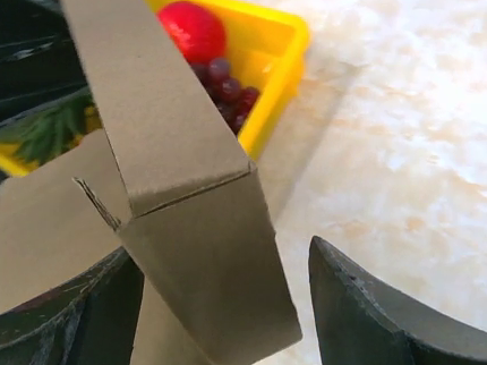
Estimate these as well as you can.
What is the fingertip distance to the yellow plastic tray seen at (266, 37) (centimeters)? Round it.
32
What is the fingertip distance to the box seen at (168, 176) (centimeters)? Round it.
7
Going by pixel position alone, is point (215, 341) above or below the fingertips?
below
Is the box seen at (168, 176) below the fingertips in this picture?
no
